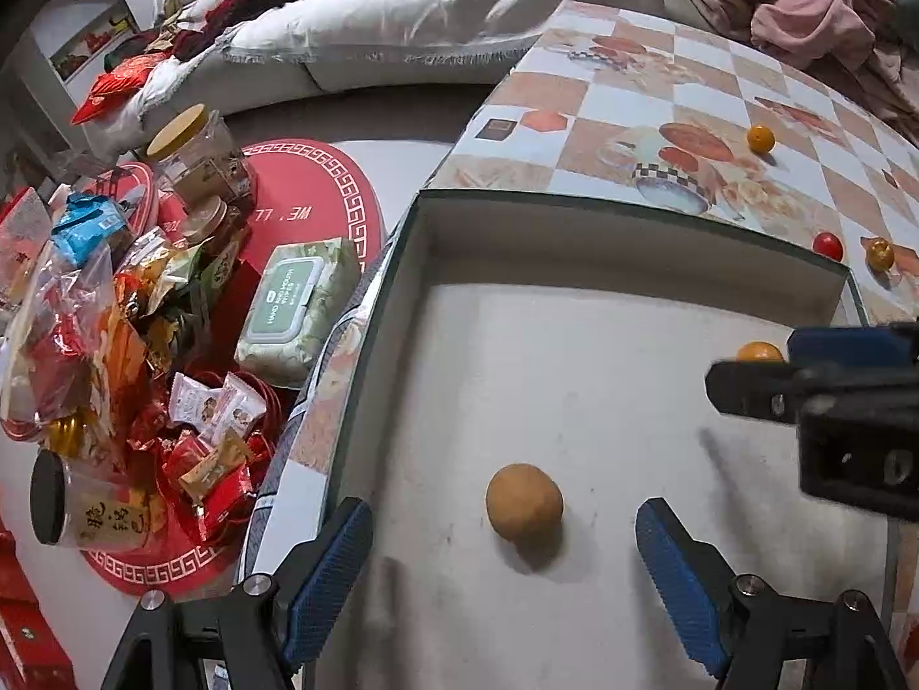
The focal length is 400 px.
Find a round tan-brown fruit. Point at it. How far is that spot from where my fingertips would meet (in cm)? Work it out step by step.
Where the fingertips would meet: at (502, 499), depth ~ 13.1 cm
Round tan-brown fruit: at (524, 504), depth ~ 11.5 cm
Ahead = object depth - fingertip depth = 11.5 - 13.1 = -1.6 cm
Right of the fingertips ~ 0.7 cm
Down from the fingertips ~ -0.2 cm
Straight-line distance = sqrt(ahead**2 + right**2 + down**2) = sqrt((-1.6)**2 + 0.7**2 + (-0.2)**2) = 1.8 cm
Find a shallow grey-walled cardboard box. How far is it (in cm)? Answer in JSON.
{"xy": [631, 256], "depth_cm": 16.5}
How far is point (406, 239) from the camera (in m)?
0.145
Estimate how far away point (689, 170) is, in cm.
19.7
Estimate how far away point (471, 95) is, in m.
1.033
